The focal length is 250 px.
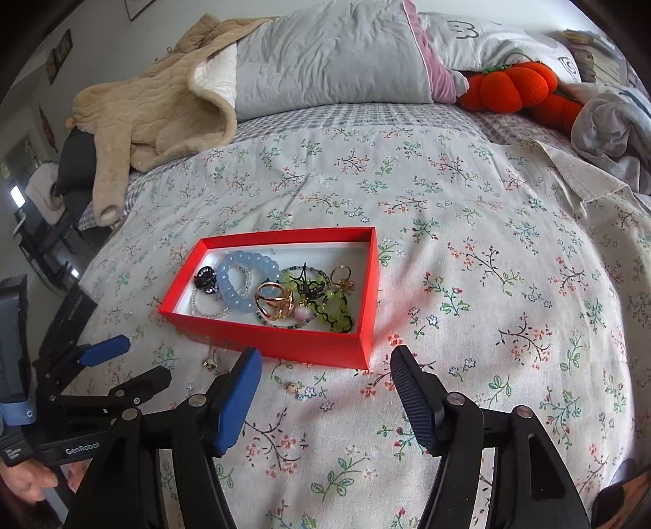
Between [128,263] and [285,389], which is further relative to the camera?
[128,263]

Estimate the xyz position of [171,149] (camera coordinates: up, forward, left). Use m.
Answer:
(0.409, 0.561, 0.465)

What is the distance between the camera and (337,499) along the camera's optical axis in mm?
120

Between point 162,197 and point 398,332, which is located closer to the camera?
point 398,332

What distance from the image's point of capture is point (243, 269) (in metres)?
0.220

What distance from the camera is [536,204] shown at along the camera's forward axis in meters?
0.257

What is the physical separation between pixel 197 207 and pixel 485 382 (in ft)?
1.632

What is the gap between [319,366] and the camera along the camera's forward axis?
0.184 meters

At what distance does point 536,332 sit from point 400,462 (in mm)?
151

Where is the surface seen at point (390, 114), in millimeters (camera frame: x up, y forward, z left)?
(380, 447, -140)

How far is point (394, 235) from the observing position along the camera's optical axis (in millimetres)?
255

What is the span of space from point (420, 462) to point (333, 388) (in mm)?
86

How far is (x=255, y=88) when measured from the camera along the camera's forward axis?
1.803 ft

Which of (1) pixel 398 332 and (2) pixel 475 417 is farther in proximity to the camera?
(1) pixel 398 332

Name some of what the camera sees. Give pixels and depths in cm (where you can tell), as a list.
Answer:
- box [285,346]: 16.6 cm
- orange plush [513,88]

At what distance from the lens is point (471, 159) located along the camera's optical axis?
0.315 meters

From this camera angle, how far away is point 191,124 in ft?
2.014

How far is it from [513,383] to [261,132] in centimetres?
61.6
